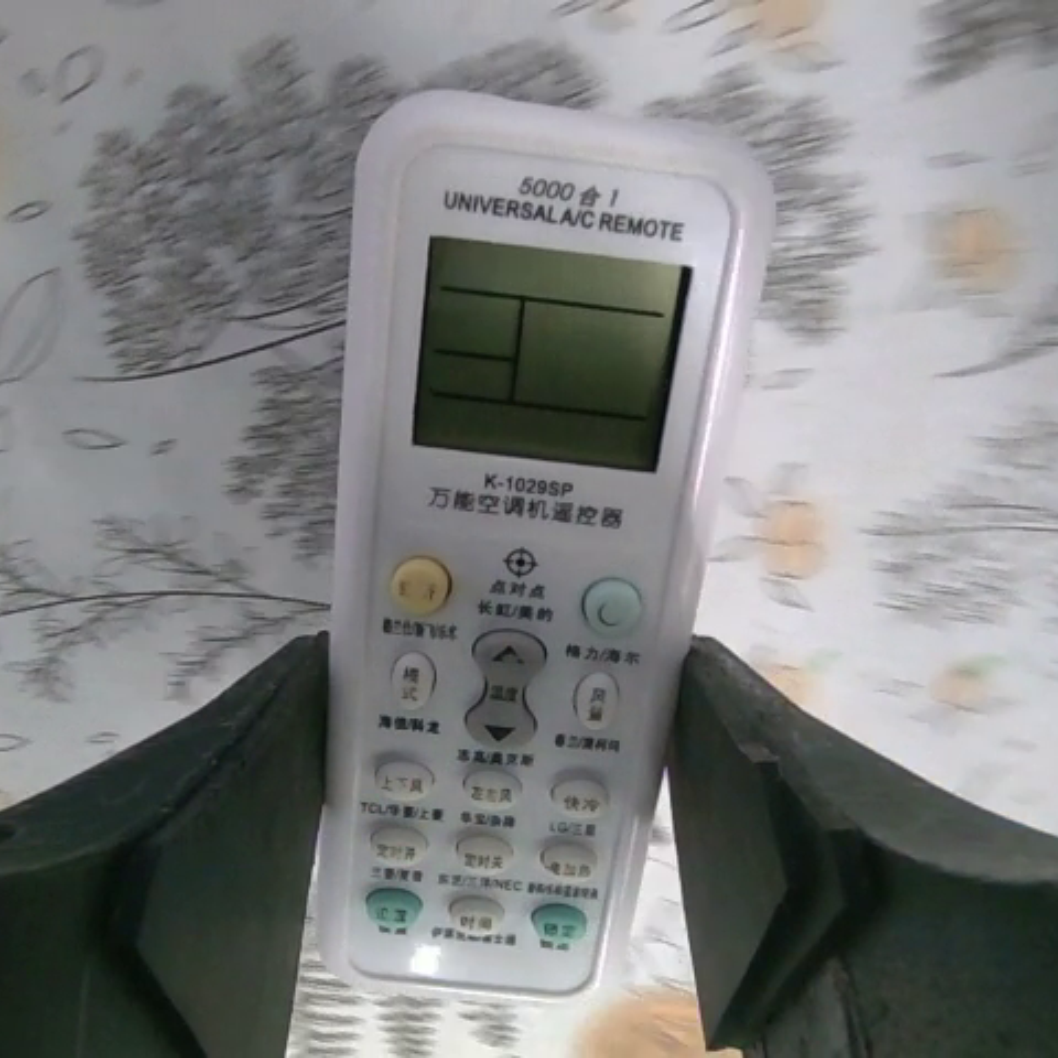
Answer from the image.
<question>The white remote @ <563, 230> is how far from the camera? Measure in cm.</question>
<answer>10.7 cm.</answer>
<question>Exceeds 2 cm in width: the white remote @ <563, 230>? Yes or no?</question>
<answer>Yes.</answer>
